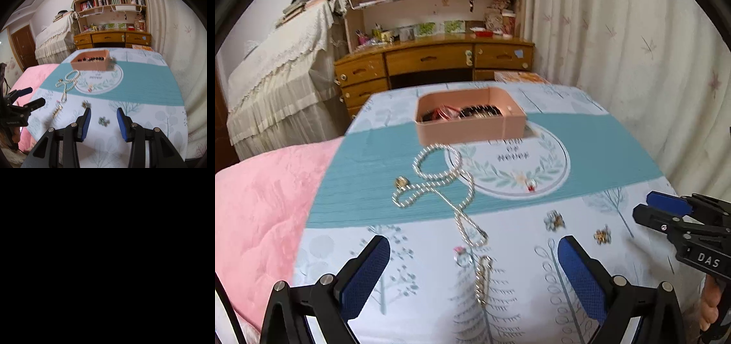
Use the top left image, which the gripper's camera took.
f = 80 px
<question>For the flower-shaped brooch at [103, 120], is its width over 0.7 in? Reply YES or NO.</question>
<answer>YES.</answer>
